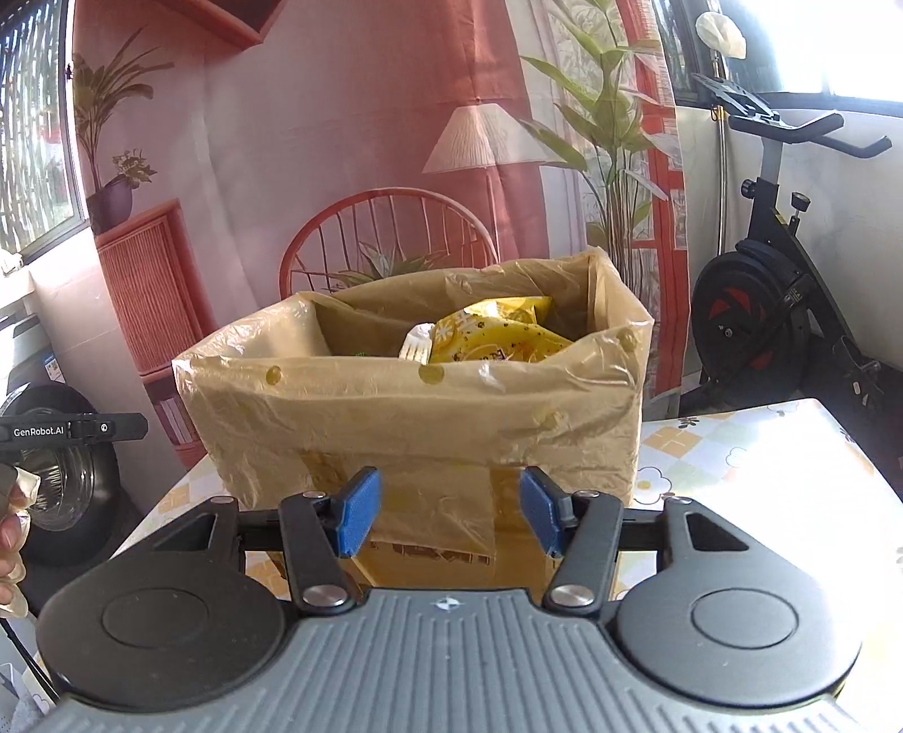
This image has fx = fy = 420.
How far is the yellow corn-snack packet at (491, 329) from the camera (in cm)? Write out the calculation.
Physical size ≈ 8.1 cm
Opposite edges: (432, 329), (546, 329)
Size in the image = 546 - 432 = 114 px
Distance = focal length × physical size / size in the image = 420 × 8.1 / 114 = 29.8 cm
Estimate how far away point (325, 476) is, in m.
0.23
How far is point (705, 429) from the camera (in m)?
0.43
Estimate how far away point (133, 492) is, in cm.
108.3
